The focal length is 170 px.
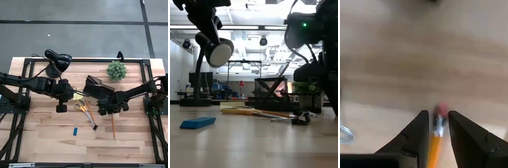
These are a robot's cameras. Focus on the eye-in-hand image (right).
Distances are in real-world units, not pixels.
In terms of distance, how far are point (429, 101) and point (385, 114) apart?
0.03 m

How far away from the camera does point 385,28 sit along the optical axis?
0.08 meters

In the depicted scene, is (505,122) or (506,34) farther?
(505,122)

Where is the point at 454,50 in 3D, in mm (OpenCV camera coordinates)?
(16, -18, 89)

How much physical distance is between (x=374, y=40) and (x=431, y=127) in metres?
0.06

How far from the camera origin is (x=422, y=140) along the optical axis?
0.228 feet

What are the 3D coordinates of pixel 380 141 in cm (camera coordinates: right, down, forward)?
(-2.9, 3.9, 11.2)

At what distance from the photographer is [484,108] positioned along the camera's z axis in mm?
104

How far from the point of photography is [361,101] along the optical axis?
3.92 inches

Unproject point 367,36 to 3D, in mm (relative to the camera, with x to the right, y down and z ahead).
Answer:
(-28, -24, 85)

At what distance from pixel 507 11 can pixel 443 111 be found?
2.50 inches

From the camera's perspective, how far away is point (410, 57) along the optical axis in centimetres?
9.0

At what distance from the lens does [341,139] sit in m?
0.11

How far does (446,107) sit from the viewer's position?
10.3 cm

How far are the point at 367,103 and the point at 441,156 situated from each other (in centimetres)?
6.3

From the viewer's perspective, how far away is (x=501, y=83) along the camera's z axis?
9.8 centimetres

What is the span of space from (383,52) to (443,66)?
33 mm

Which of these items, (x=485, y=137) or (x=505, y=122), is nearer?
(x=485, y=137)

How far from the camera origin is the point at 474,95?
0.10m

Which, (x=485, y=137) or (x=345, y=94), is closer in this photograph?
(x=485, y=137)

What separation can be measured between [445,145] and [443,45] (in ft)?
0.22
